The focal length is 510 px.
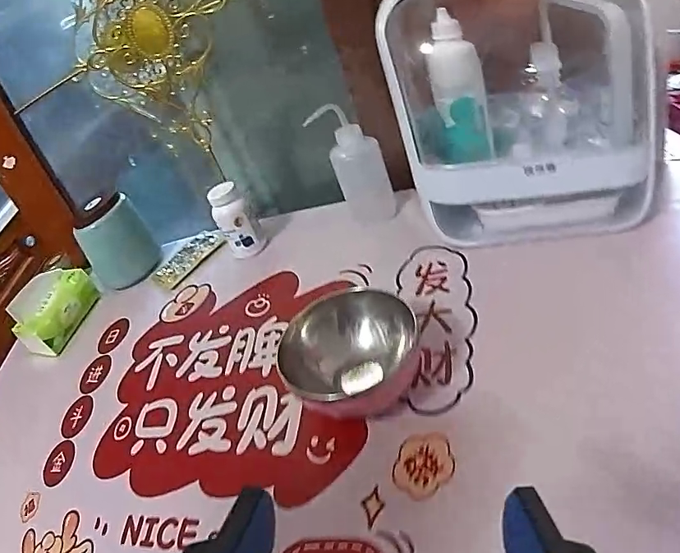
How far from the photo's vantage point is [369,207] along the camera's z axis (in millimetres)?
631

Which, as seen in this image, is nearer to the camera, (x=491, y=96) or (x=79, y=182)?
(x=491, y=96)

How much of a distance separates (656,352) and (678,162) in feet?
1.146

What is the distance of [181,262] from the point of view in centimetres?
73.3

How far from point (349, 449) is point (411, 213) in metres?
0.335

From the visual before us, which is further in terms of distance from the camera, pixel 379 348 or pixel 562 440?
pixel 379 348

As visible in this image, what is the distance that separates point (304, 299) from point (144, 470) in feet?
0.848

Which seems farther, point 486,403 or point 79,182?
point 79,182

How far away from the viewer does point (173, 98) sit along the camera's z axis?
2.209 ft

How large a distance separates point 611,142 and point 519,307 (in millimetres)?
191

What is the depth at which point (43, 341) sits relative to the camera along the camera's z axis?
0.665m

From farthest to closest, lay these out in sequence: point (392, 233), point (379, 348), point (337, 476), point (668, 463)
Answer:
1. point (392, 233)
2. point (379, 348)
3. point (337, 476)
4. point (668, 463)

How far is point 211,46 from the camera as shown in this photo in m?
0.618

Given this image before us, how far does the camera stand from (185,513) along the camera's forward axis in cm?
40.7

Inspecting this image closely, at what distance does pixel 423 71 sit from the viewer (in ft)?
1.480

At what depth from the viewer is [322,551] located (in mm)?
342

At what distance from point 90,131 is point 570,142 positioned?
27.27 inches

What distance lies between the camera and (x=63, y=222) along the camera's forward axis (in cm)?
82.8

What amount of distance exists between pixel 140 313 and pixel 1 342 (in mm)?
1132

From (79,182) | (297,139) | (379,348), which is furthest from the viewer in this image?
(79,182)

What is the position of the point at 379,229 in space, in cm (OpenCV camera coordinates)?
(4.8, -6.0, 63.3)

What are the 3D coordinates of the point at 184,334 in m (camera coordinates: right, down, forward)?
(-0.195, 0.068, 0.604)

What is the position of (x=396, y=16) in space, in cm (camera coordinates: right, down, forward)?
(4.5, -24.0, 41.4)
